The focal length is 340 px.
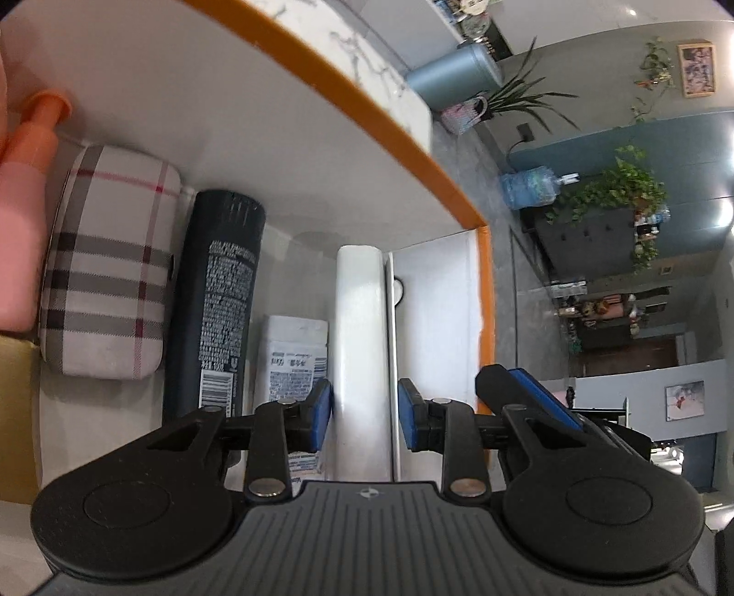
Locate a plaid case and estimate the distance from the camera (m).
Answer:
[110, 270], 0.107 m

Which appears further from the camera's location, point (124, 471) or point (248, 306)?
point (248, 306)

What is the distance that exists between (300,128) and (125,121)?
74mm

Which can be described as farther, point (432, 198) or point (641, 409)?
point (641, 409)

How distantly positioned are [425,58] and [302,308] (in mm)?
1646

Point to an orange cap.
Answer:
[32, 143]

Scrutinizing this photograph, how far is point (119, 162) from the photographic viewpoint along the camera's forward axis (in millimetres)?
110

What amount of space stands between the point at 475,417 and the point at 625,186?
8.871 ft

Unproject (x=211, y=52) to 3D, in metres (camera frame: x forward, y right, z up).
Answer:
(0.074, -0.047, 0.077)

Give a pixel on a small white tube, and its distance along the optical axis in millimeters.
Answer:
(294, 362), 188 millimeters

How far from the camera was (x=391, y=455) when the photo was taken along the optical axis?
129 millimetres

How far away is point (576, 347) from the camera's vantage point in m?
3.970

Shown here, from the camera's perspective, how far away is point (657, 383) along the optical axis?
114.51 inches

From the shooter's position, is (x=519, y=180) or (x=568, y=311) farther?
(x=568, y=311)

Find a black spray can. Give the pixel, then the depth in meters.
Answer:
(216, 293), 0.138 meters

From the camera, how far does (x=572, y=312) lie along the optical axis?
351.5 cm

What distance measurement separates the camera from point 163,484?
5.3 cm

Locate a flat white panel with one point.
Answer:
(392, 365)

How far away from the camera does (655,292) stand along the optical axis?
10.968 ft

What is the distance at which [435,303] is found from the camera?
0.197 metres

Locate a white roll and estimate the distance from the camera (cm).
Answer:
(360, 348), 14.9 cm

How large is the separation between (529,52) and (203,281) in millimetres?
2022

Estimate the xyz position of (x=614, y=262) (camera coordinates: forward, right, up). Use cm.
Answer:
(261.1, 233.4, 41.8)
